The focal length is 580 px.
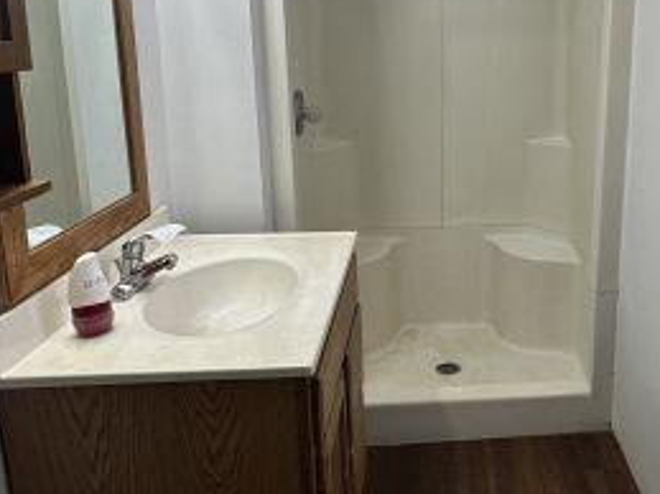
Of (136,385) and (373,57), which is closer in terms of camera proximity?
(136,385)

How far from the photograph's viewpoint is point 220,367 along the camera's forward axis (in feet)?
3.74

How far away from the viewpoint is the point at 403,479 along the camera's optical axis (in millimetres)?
2067

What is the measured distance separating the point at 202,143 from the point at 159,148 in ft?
0.38

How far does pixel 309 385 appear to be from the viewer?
115 centimetres

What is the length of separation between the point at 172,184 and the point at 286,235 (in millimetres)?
382

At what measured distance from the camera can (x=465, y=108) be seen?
8.43ft

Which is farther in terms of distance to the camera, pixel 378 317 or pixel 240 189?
pixel 378 317

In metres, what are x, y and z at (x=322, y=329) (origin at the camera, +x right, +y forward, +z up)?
(0.01, 1.22, -0.15)

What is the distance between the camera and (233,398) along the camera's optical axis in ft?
3.83

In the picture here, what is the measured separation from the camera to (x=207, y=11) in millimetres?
1700

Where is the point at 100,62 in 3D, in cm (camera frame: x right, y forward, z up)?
(-50, 152, 46)

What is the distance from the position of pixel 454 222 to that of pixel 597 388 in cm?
100

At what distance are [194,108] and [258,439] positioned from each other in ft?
3.32

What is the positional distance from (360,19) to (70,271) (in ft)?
5.39

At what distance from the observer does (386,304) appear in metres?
2.68

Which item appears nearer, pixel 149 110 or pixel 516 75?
pixel 149 110

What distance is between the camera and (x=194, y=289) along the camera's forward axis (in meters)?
1.65

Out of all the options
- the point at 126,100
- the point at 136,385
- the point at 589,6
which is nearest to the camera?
the point at 136,385

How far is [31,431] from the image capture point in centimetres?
126

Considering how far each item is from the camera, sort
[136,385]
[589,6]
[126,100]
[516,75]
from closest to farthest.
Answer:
[136,385], [126,100], [589,6], [516,75]

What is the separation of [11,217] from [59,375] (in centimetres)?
30

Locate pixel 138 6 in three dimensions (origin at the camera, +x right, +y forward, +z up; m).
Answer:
(-0.46, 1.64, 0.65)
